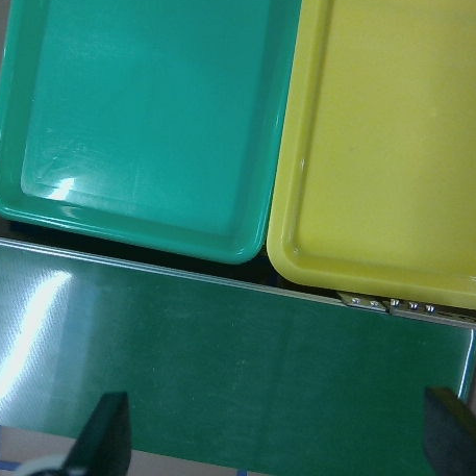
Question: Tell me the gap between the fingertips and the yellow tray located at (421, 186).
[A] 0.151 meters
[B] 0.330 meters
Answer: B

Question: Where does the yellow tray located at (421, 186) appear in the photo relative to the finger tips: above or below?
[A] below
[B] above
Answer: B

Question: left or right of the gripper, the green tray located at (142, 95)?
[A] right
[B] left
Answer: B

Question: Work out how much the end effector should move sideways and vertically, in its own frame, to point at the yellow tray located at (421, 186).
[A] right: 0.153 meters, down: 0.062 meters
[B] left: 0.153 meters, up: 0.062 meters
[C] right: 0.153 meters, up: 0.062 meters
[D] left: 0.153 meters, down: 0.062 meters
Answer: C

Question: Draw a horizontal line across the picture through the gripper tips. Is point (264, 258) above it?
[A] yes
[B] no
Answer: A

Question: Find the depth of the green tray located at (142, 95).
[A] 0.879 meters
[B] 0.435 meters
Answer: B

